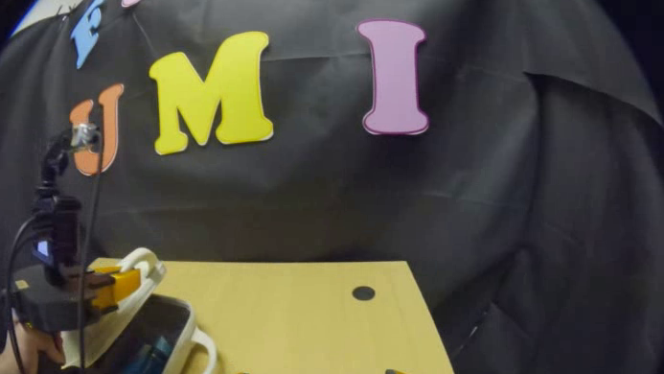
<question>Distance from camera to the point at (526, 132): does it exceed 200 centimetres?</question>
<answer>no</answer>
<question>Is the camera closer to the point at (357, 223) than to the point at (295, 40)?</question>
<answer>no</answer>
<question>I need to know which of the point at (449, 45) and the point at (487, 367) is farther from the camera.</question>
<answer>the point at (487, 367)</answer>
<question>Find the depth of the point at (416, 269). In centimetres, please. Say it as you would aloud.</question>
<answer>ninety centimetres</answer>
